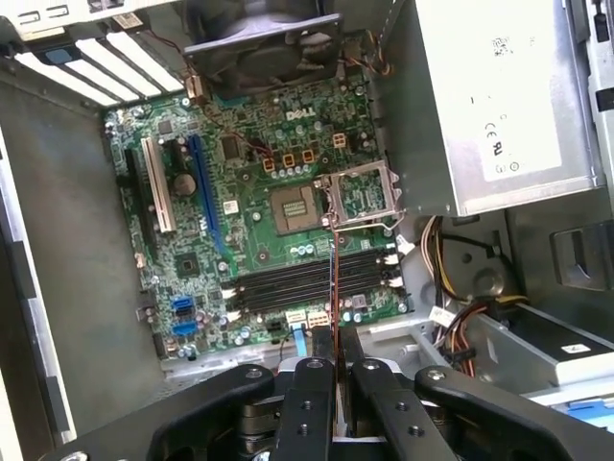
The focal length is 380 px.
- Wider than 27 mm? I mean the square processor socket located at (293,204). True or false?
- True.
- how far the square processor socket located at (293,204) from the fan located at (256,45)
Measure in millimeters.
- 154 mm.
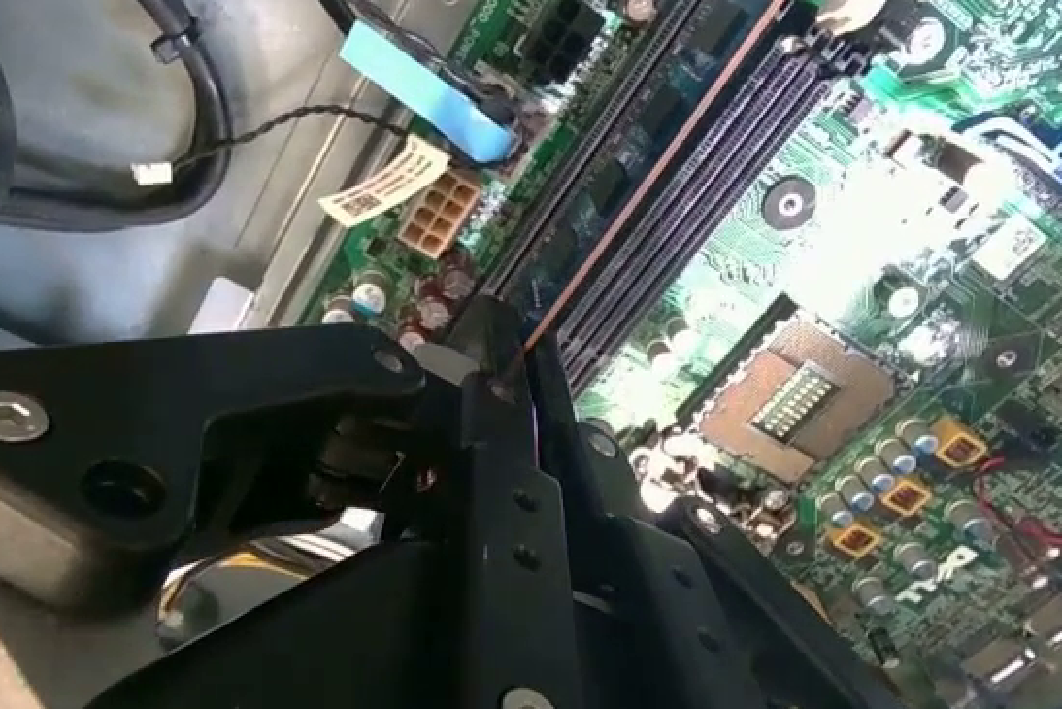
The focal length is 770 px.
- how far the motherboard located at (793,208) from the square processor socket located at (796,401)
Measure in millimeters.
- 52 mm.
